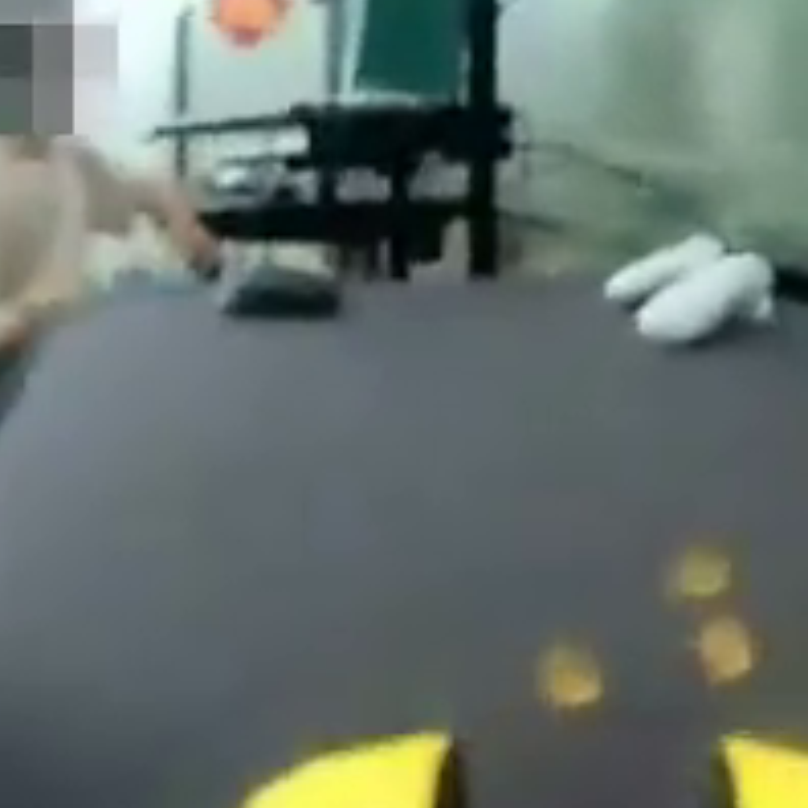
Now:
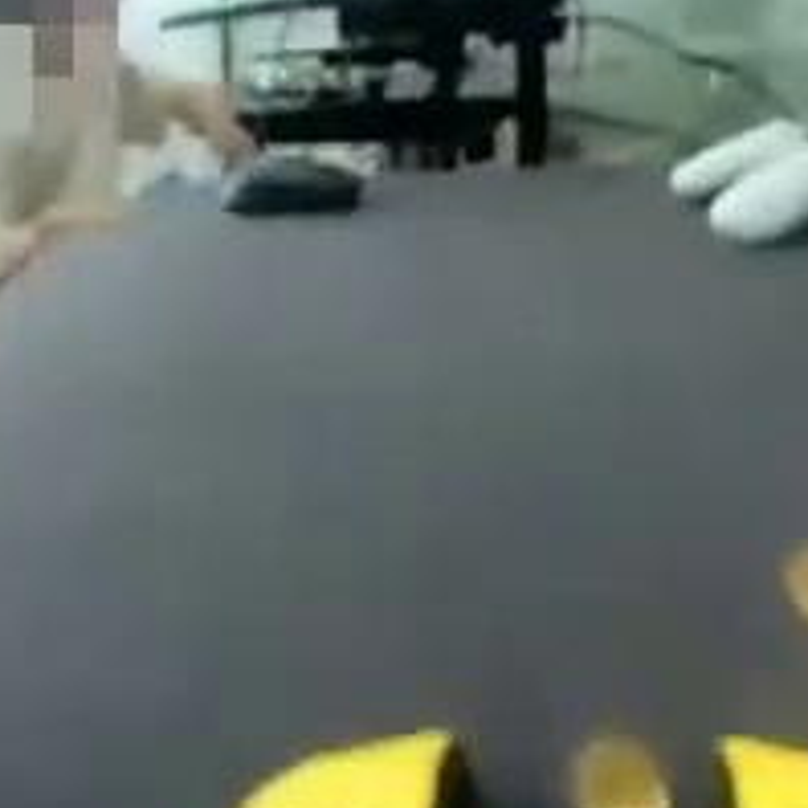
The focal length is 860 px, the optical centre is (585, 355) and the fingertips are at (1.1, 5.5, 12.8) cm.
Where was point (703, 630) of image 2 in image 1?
[622, 654]
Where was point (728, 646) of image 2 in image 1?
[641, 665]
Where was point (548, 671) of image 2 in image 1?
[498, 685]
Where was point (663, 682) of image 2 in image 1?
[590, 690]
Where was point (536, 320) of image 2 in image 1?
[496, 413]
